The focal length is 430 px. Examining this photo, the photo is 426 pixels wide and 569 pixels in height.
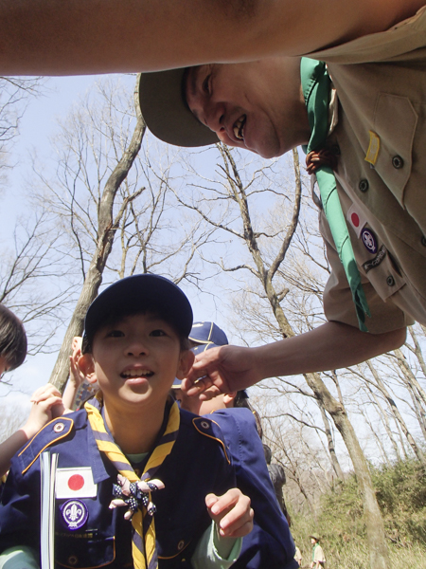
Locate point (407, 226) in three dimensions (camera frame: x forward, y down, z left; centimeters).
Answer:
(131, -18, -59)

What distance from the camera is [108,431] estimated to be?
163cm

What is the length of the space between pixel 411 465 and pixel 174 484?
1522cm

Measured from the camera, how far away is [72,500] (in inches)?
58.1

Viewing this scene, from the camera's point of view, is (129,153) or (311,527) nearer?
(129,153)

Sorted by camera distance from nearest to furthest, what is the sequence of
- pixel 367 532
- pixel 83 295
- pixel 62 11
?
pixel 62 11 < pixel 83 295 < pixel 367 532

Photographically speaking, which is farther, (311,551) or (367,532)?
(311,551)

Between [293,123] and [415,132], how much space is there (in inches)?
27.7

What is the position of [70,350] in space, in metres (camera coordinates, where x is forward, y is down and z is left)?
(5.30, 0.81, 1.75)

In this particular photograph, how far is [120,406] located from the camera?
1.60 metres

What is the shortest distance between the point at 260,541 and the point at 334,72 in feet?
5.28

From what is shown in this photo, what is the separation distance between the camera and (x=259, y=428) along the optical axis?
10.9 feet

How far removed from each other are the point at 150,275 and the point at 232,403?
1409 millimetres

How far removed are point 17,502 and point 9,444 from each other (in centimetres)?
41

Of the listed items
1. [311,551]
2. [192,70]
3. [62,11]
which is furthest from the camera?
[311,551]

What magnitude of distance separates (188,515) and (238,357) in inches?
26.4

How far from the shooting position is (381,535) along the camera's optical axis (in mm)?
8352

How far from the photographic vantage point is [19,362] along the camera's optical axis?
97.1 inches

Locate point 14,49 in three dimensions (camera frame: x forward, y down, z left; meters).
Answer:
(0.55, -0.30, 0.25)

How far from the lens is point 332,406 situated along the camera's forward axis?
768cm

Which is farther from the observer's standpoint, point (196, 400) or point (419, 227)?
point (196, 400)

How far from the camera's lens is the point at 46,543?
1.18m

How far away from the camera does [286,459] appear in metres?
24.9
